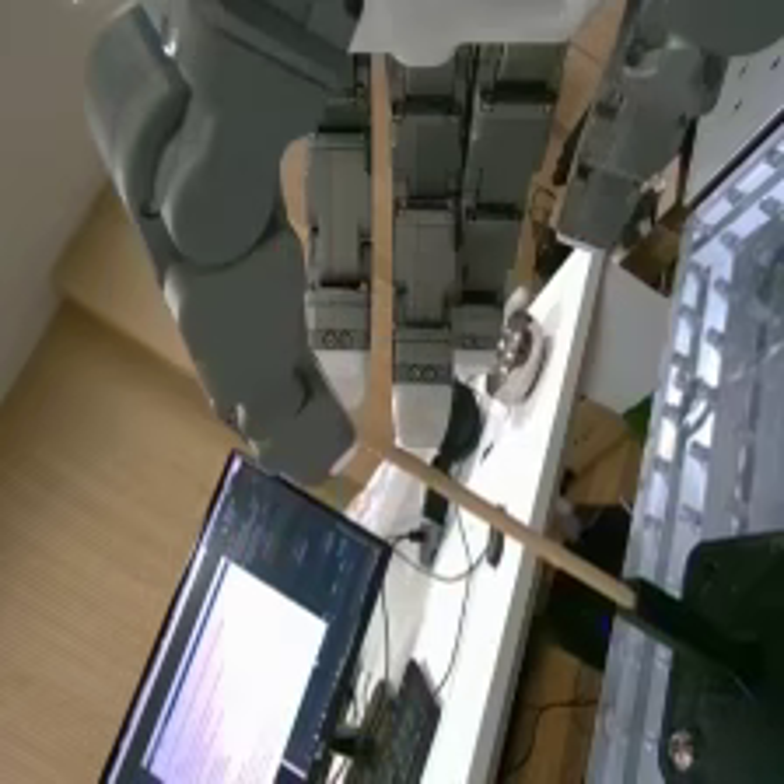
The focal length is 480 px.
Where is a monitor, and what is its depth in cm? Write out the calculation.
Location: (250, 673)
Edge pixels: (169, 618), (347, 689)
Size in the image = √((347 − 169)² + (689 − 618)²) = 192 px
Actual size ≈ 32.4 cm
Distance from the camera = focal length × actual size / size in the image = 480 × 32.4 / 192 = 81.0 cm
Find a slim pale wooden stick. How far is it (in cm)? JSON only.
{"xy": [554, 554], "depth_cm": 16.1}
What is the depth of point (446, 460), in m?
0.918
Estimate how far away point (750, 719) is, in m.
0.156
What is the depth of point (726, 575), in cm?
17.7
